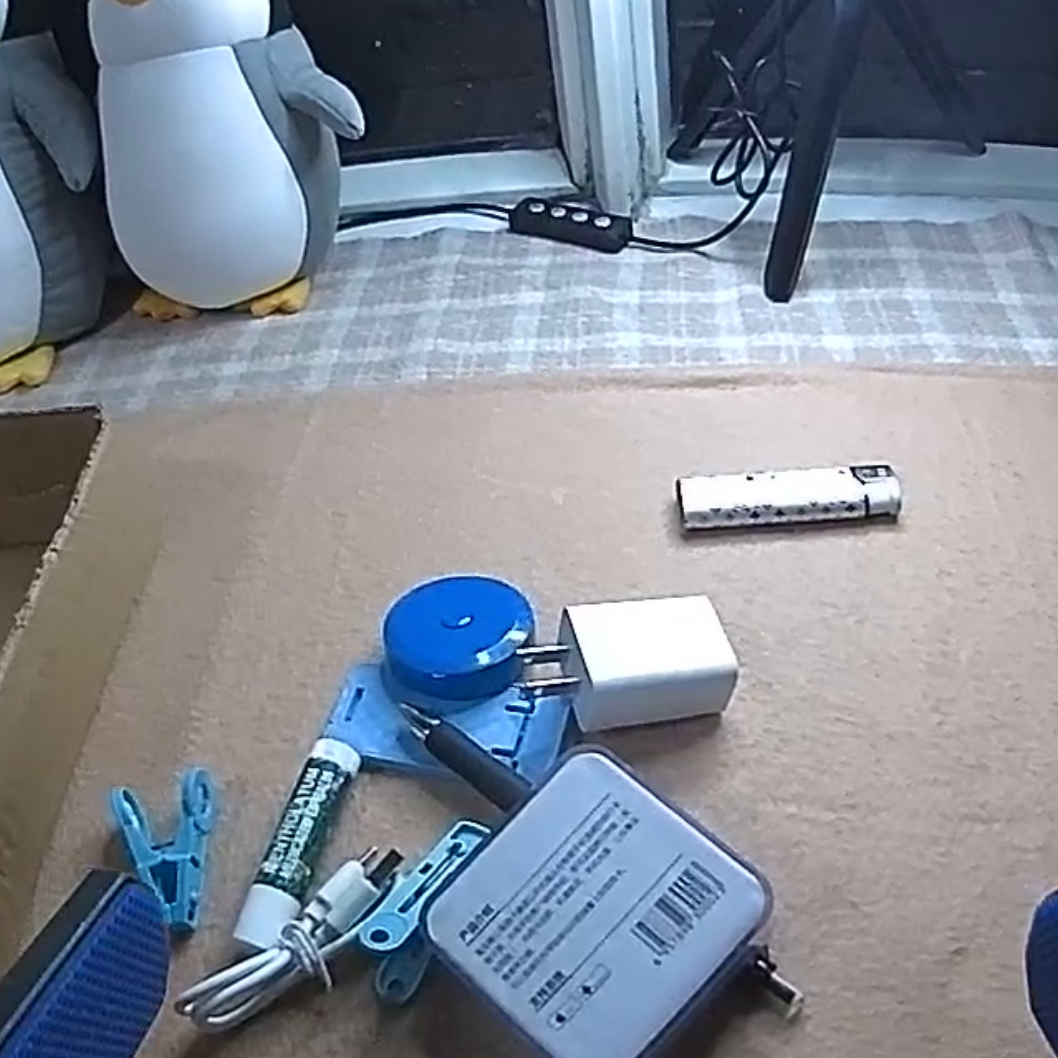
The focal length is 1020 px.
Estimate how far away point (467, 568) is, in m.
0.366
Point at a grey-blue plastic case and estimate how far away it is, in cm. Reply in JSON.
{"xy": [606, 923], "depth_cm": 23.8}
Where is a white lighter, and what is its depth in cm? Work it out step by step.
Pixel: (792, 495)
Edge pixels: (675, 506), (902, 491)
Apparent span = sqrt((902 - 675)**2 + (506 - 491)**2) = 227 px
Real span ~ 8.3 cm
Distance from the camera = focal length * real span / apparent span = 1020 * 8.3 / 227 = 37.3 cm
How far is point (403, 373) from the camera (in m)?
0.455
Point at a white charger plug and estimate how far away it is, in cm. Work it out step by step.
Pixel: (656, 666)
Edge pixels: (579, 671), (733, 652)
Apparent span = sqrt((733 - 579)**2 + (671 - 652)**2) = 155 px
Real span ~ 4.7 cm
Distance from the camera = focal length * real span / apparent span = 1020 * 4.7 / 155 = 30.9 cm
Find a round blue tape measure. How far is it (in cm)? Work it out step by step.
Pixel: (452, 636)
Edge pixels: (379, 645), (529, 645)
Apparent span = 529 - 379 = 150 px
Real span ~ 4.8 cm
Distance from the camera = focal length * real span / apparent span = 1020 * 4.8 / 150 = 32.6 cm
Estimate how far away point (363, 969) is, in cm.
26.6
